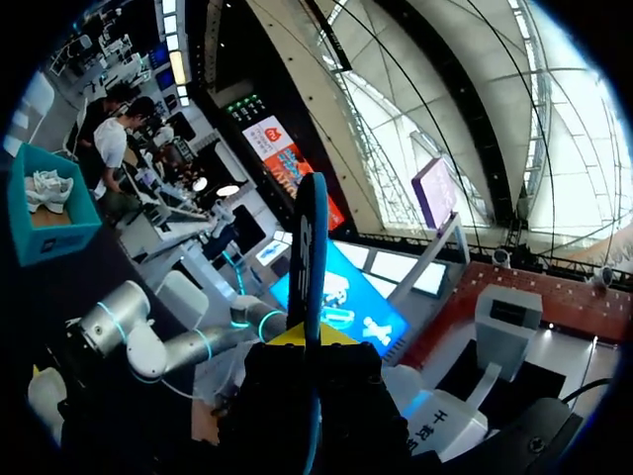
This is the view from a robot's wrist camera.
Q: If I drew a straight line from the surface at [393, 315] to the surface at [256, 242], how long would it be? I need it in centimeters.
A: 589.8 centimeters
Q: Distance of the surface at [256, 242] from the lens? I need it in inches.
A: 269.0 inches
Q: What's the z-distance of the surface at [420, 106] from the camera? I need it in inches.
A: 121.7 inches
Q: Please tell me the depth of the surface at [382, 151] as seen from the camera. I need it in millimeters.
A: 4766 millimeters
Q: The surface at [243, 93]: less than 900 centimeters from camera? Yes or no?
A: yes
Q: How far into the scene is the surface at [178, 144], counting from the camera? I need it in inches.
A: 177.2 inches
